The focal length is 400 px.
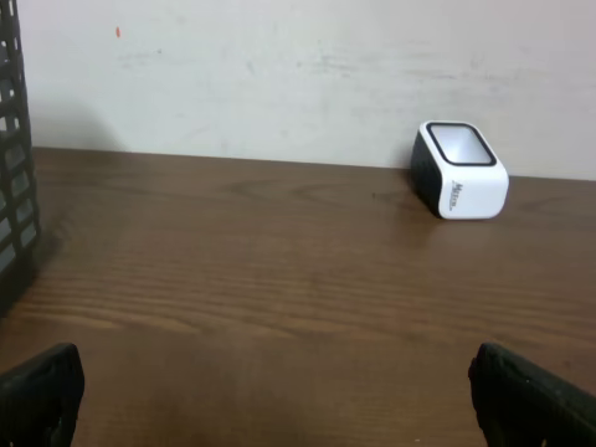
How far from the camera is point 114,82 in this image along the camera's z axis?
21.25 inches

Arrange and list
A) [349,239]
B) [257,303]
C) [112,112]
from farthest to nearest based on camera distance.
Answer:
[112,112]
[349,239]
[257,303]

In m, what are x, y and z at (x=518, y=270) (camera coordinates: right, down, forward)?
(0.229, 0.049, 0.432)

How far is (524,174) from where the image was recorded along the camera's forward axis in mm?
651

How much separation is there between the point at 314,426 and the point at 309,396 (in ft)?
0.071

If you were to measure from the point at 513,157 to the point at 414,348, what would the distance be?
43.8cm

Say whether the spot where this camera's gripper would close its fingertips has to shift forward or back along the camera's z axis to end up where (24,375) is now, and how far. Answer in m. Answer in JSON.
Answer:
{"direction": "back", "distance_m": 0.023}

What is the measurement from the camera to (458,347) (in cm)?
33.2

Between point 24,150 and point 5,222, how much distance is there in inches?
2.19

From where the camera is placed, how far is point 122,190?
0.495 metres

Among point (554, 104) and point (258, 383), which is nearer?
point (258, 383)

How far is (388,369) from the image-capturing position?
305 millimetres

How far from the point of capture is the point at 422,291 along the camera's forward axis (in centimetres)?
38.7

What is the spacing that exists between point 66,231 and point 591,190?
718 mm

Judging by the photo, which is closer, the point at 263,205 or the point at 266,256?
the point at 266,256

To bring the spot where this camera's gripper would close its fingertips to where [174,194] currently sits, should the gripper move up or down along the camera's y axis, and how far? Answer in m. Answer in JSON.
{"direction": "up", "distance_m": 0.070}

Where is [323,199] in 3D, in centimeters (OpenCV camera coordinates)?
(3.2, -3.1, 52.4)

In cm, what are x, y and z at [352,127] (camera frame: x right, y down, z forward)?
(7.7, -14.0, 59.3)

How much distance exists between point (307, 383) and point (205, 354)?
78 mm

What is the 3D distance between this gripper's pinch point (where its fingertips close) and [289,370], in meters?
0.213

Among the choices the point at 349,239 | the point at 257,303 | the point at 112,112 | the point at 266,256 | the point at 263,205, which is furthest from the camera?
the point at 112,112

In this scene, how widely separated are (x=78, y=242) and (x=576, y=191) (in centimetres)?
67.3

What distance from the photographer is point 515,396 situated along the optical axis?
0.080 meters

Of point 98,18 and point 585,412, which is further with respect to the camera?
point 98,18

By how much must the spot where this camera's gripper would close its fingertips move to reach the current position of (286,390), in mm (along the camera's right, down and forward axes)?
(-2, 83, 186)

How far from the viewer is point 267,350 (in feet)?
1.011

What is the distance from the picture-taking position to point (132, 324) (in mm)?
315
